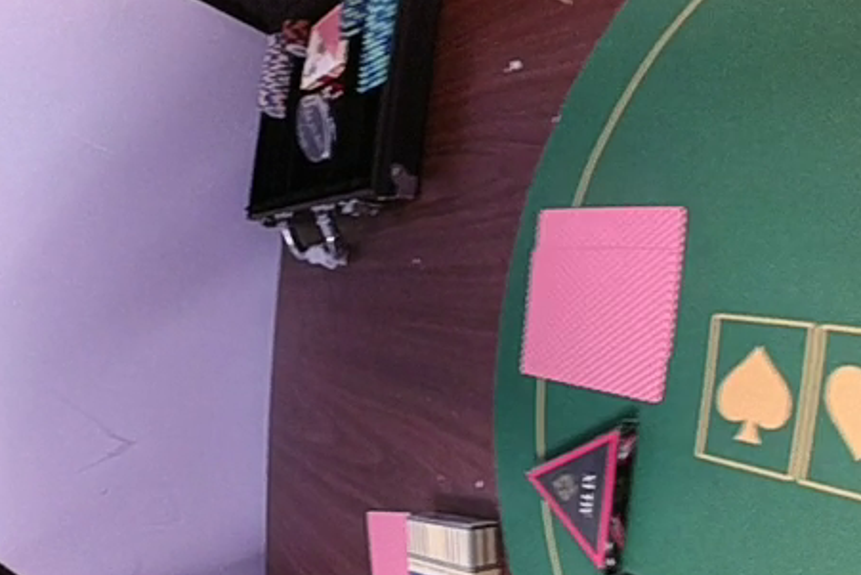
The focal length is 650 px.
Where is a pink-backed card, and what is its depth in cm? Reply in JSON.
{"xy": [606, 264], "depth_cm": 28.0}
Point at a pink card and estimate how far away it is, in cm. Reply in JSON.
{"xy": [384, 524], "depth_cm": 44.8}
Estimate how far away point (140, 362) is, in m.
0.623
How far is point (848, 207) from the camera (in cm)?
18.9
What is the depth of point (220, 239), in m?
0.646
